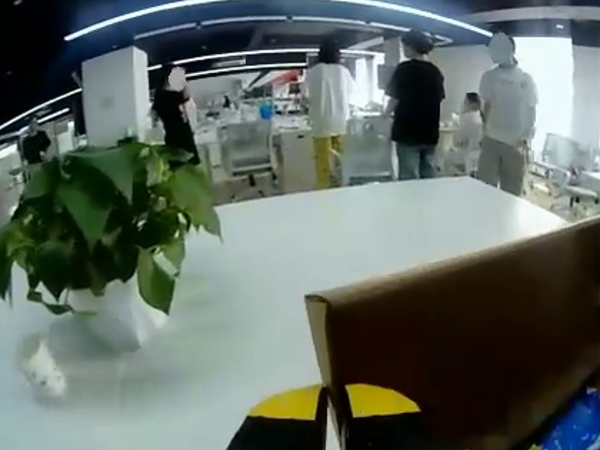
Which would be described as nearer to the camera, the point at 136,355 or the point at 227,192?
the point at 136,355

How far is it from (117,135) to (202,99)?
2.00 meters

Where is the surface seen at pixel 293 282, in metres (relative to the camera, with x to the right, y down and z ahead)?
(-0.012, 0.101, 0.528)

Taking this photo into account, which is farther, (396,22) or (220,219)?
(396,22)

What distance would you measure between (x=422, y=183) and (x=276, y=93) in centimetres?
554.7

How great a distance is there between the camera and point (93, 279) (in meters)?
0.29

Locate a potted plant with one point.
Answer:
(105, 232)

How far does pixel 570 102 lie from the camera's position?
2958mm

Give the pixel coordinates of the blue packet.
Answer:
[583, 436]

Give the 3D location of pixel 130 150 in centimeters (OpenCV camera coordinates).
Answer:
(-18.8, -8.4, 28.8)

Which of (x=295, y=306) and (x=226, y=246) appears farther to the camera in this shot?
(x=226, y=246)

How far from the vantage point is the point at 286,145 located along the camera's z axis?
293.2 cm

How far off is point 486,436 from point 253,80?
21.448 ft

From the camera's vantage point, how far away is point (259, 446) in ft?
0.22

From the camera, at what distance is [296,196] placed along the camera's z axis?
970 millimetres

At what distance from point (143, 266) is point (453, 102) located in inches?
250.10

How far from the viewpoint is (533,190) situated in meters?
3.17

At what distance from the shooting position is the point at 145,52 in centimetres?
449.6

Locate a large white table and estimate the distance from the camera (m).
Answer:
(340, 232), 0.700 m

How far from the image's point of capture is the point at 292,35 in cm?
510.4
